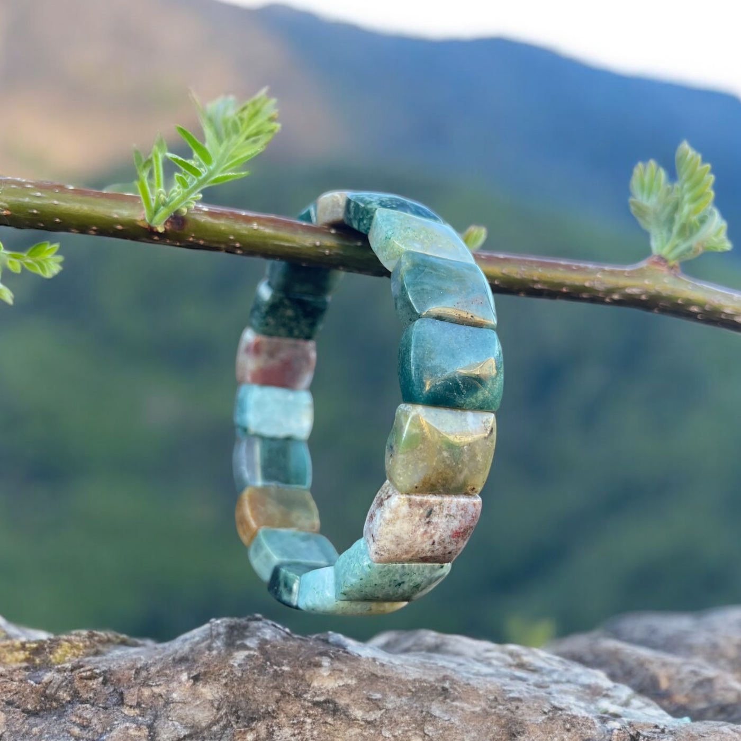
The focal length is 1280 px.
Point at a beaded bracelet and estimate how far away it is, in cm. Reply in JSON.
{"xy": [417, 434], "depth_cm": 19.7}
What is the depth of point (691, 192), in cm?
23.3
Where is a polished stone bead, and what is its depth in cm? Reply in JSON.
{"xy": [419, 525], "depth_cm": 19.9}
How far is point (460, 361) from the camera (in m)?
0.199
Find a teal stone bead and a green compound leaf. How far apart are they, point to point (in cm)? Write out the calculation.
Teal stone bead: at (328, 600), depth ≈ 21.2 cm
Green compound leaf: at (208, 157), depth ≈ 20.4 cm
Gap across the image ≈ 7.4 cm
Depth gap = 21.2 - 20.4 = 0.8 cm
Distance = sqrt(gap across the image^2 + depth gap^2) = sqrt(7.4^2 + 0.8^2) = 7.4 cm
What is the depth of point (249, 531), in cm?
25.6
